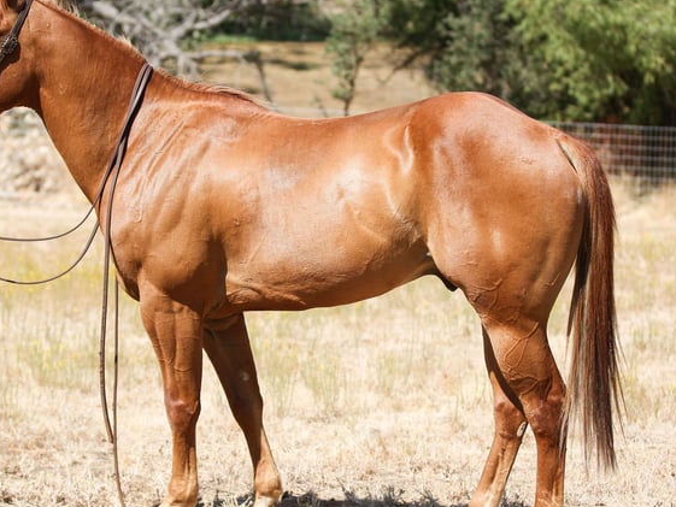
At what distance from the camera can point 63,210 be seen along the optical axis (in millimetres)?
14494

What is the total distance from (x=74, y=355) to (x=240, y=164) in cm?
359

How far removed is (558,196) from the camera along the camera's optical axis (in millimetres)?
4078

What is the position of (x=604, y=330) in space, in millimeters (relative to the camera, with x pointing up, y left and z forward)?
(-336, -1161, 4310)

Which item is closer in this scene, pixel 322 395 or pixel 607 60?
pixel 322 395

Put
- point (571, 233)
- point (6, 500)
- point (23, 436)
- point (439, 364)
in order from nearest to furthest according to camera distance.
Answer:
point (571, 233)
point (6, 500)
point (23, 436)
point (439, 364)

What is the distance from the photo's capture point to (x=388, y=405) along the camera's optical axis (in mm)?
6811

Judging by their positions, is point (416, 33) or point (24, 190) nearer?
point (24, 190)

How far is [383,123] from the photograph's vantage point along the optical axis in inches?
173

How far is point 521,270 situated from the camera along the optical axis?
4.08 metres

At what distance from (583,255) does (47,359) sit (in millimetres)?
4446

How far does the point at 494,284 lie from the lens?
13.5 ft

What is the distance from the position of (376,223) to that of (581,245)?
91cm

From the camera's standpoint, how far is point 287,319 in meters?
8.79

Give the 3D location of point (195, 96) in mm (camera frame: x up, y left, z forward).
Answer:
(770, 699, 4823)

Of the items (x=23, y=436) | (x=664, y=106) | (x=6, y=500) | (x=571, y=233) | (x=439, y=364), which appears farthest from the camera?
(x=664, y=106)

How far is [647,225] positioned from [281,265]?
39.3 ft

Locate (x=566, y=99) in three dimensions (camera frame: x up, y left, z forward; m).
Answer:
(3.17, -4.70, 20.32)

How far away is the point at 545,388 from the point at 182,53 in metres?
14.9

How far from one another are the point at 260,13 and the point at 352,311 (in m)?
15.8

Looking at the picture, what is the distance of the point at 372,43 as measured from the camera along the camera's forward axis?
22.5m

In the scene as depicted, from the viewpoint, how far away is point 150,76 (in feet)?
15.7

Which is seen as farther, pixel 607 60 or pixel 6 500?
pixel 607 60
